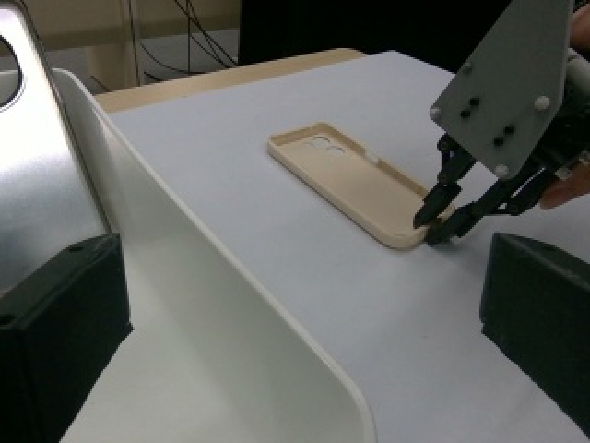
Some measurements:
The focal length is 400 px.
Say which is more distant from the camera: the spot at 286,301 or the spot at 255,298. spot at 286,301
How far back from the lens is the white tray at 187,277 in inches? 7.0
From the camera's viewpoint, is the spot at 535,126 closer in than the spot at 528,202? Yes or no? yes
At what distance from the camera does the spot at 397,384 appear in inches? 8.5
